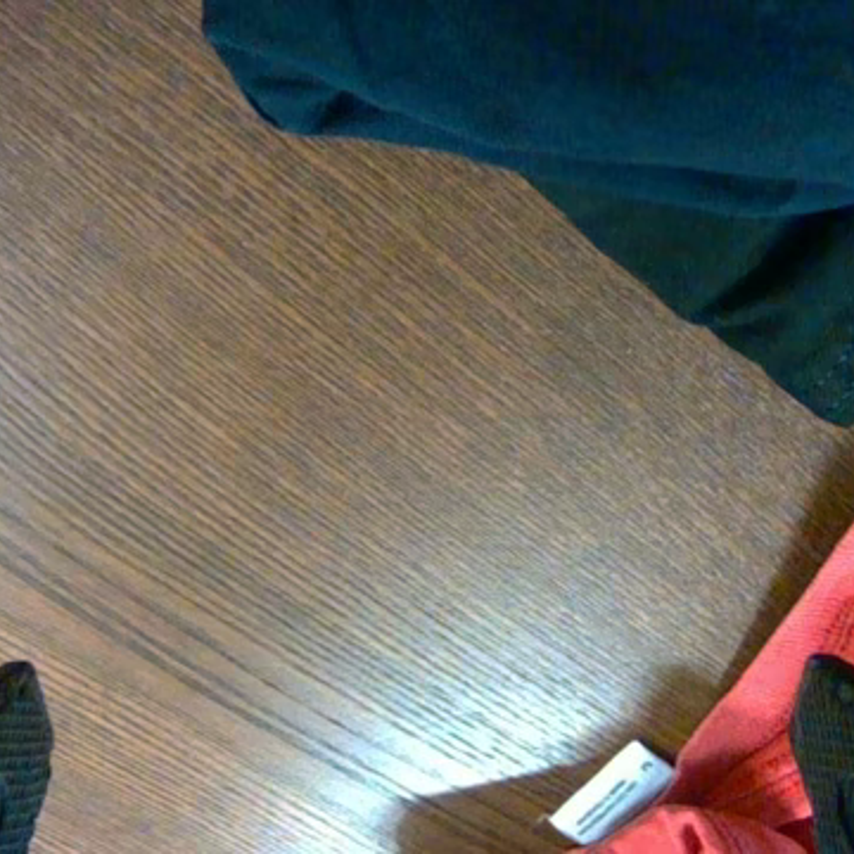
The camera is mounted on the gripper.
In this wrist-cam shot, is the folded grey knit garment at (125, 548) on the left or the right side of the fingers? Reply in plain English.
This photo doesn't show any folded grey knit garment.
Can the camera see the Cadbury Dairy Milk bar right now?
no
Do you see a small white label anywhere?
yes
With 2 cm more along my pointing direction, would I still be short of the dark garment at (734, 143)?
yes
